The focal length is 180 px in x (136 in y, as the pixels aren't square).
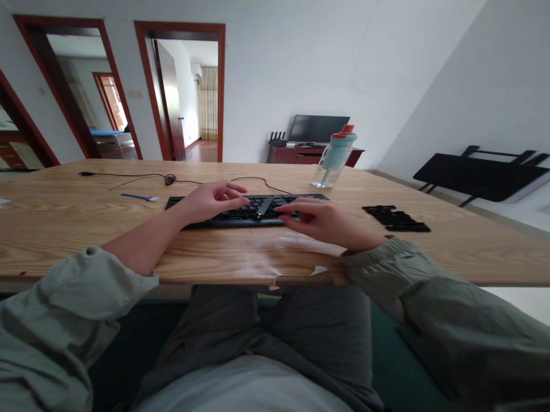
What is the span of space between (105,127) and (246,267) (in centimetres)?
750.2

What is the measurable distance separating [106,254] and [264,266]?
22.0 cm

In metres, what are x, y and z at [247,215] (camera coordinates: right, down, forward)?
(-0.061, 0.029, 0.388)

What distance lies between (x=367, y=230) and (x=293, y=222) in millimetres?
97

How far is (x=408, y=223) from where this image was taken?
494 mm

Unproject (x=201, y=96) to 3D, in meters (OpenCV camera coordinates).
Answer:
(-1.959, -3.964, 4.418)

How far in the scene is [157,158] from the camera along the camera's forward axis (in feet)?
7.18

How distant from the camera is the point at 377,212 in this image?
1.719ft

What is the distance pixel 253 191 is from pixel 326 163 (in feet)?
0.86

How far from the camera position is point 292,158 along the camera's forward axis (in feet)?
8.09

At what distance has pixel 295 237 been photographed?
36.8cm

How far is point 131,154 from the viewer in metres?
4.18

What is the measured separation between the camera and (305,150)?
8.330 ft

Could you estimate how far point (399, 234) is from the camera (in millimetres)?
439

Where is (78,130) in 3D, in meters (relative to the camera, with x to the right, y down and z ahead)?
(-2.406, -1.254, 1.648)

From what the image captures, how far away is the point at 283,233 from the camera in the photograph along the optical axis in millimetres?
372

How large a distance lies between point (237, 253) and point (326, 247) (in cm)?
16.4
